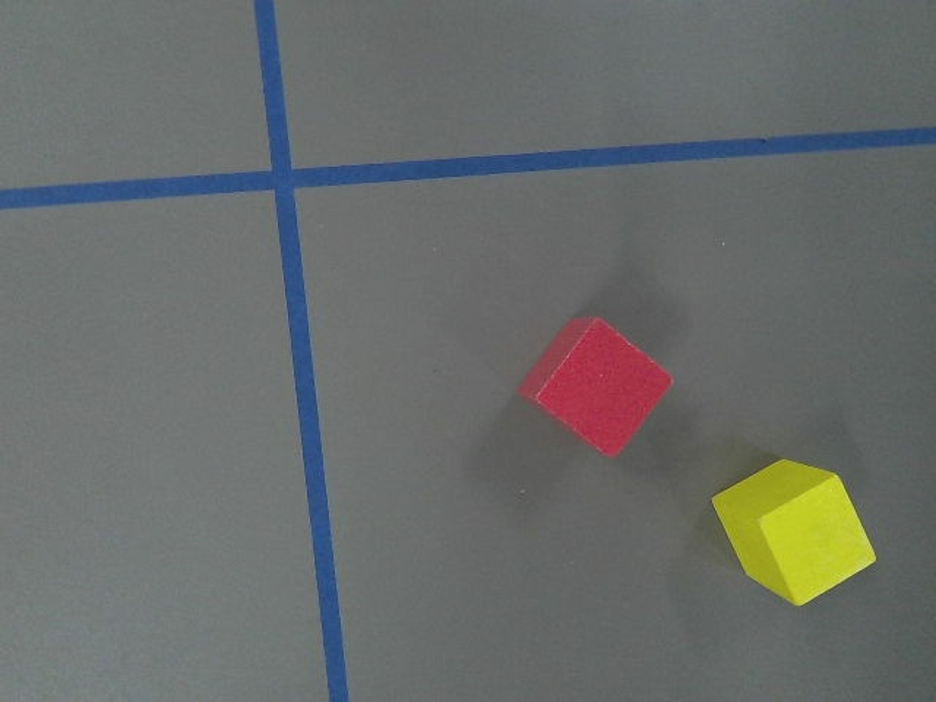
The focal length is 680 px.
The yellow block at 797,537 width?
0.067 meters
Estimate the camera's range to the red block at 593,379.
0.325 meters
